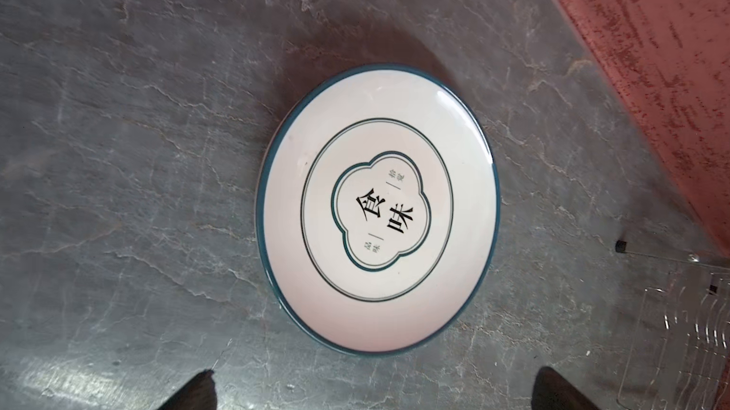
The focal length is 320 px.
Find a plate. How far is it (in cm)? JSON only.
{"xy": [376, 209], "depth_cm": 25.7}
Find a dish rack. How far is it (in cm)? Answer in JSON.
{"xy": [691, 314], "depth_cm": 55.5}
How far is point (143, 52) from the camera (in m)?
0.199
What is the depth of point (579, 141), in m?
0.392
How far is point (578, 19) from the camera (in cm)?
37.4
